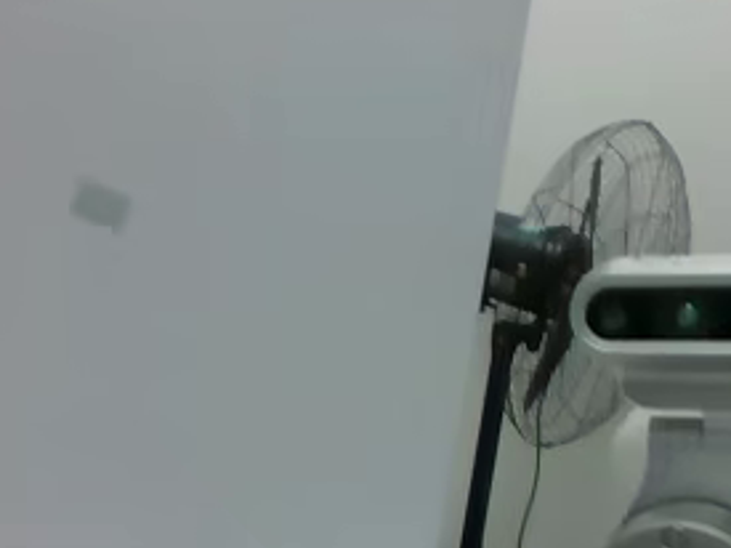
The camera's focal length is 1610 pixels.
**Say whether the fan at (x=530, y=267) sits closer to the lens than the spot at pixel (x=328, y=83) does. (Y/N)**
N

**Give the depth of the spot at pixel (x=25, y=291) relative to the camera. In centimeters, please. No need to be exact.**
84 centimeters

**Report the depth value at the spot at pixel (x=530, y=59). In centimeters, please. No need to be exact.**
281 centimeters

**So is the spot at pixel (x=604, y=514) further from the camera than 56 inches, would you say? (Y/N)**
Y

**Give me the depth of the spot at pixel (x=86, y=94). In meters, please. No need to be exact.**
0.84 meters

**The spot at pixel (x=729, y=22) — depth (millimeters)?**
2795 millimeters

